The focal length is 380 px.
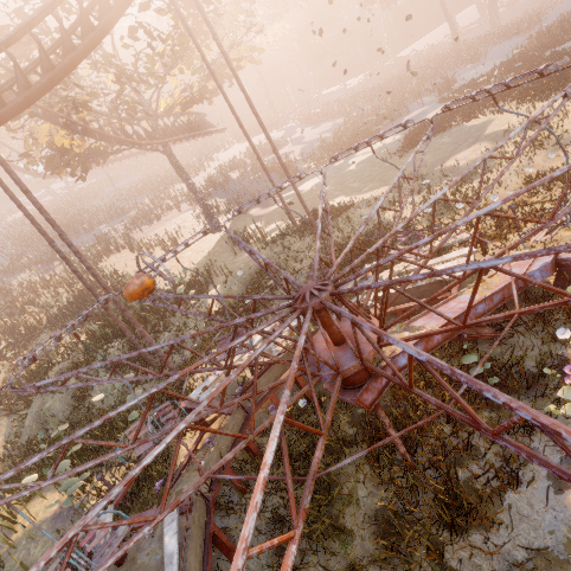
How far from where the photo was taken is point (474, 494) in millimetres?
4909

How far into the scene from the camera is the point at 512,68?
24.1 metres

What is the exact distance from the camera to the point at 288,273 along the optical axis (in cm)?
1462

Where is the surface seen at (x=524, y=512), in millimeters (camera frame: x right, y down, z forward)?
(2919, 2761, 4461)

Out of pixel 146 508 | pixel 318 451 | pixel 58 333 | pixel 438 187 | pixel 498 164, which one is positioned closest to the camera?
pixel 318 451

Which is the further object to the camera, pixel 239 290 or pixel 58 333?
pixel 239 290

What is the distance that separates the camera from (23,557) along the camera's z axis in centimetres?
923

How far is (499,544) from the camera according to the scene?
4.34 meters

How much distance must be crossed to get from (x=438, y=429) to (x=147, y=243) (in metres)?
26.7

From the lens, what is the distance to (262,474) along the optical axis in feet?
7.48

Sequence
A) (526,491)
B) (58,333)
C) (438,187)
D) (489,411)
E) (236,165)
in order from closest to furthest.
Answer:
(526,491) < (489,411) < (58,333) < (438,187) < (236,165)

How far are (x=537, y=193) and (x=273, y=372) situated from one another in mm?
9256

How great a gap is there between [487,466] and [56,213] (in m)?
58.7

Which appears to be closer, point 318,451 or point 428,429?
point 318,451

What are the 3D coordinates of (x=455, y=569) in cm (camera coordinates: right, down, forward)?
(187, 310, 406)

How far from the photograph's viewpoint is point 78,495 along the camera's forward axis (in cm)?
1025

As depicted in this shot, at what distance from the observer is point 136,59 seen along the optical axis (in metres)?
19.9

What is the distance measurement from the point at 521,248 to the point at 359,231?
19.7 ft

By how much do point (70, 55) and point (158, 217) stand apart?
72.7 ft

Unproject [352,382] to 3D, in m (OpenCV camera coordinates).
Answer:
(0.86, 1.22, 4.76)

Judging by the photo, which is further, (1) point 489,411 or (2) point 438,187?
(2) point 438,187

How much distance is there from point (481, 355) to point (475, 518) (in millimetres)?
2990

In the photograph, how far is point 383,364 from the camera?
482 centimetres
